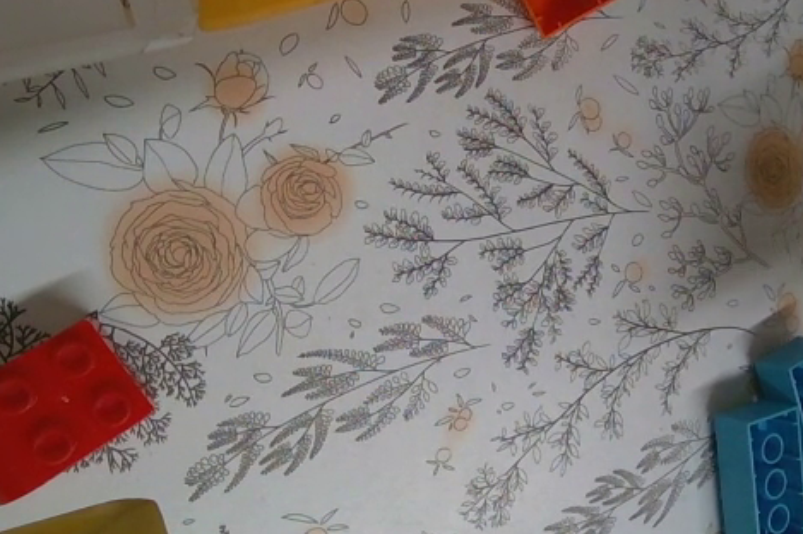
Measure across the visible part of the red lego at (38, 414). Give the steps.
Actual span: about 3.1 cm
Endpoints: (8, 364), (71, 466)
Span in the image = sqrt((71 - 8)^2 + (466 - 364)^2) = 120 px
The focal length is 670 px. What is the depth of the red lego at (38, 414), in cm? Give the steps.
Distance from the camera = focal length * actual span / span in the image = 670 * 3.1 / 120 = 17.3 cm
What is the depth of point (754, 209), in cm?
30.9
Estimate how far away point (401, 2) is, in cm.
23.3
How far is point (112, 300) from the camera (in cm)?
19.6
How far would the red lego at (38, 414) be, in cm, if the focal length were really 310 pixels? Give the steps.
Distance from the camera = focal length * actual span / span in the image = 310 * 3.1 / 120 = 8.0 cm
